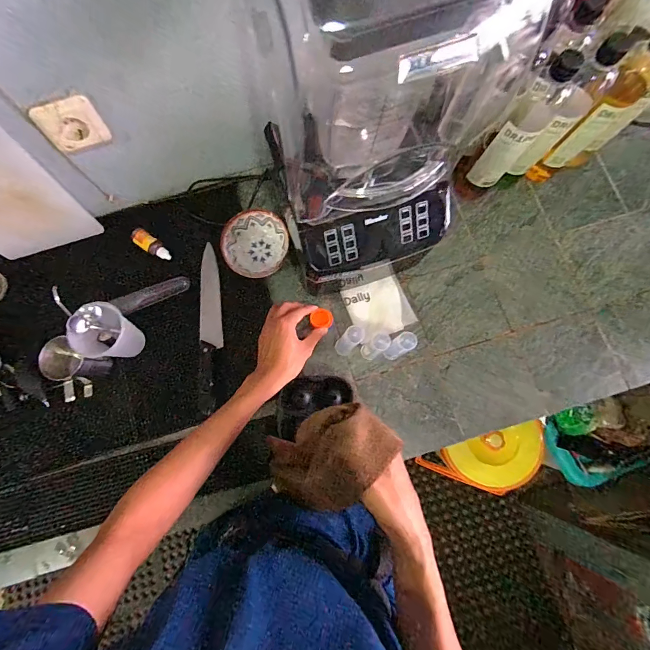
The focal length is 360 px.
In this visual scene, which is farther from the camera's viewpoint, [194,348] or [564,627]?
[564,627]

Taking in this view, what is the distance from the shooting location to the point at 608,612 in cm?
135.7

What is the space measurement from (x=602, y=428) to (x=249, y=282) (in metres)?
1.158

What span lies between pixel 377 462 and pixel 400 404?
270mm

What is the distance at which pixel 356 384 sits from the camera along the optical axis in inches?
25.89

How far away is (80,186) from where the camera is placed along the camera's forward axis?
1.979ft

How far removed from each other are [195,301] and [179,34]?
39.8 cm

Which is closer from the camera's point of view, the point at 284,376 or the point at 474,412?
the point at 284,376

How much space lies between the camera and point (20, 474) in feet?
1.942

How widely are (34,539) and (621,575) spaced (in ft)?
5.391

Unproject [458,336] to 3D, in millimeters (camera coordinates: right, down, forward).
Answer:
(239, 20, 686)

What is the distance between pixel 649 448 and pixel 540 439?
0.276m

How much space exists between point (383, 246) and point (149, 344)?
0.452 metres

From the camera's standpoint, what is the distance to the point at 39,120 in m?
0.464

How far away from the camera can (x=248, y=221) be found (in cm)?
66.2

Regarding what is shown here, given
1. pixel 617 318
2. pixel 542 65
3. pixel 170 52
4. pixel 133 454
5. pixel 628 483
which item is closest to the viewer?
pixel 170 52

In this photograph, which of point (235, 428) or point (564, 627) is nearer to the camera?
point (235, 428)

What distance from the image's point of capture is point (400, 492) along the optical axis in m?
0.393

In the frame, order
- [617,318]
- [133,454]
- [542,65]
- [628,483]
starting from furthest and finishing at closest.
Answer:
[628,483]
[617,318]
[133,454]
[542,65]

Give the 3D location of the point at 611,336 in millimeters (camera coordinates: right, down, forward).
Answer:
(509, 21, 698)

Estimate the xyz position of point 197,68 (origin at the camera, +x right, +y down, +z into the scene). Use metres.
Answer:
(-0.176, -0.348, 0.473)

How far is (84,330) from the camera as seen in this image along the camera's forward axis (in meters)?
0.540

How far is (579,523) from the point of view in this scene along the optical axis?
1.377 m
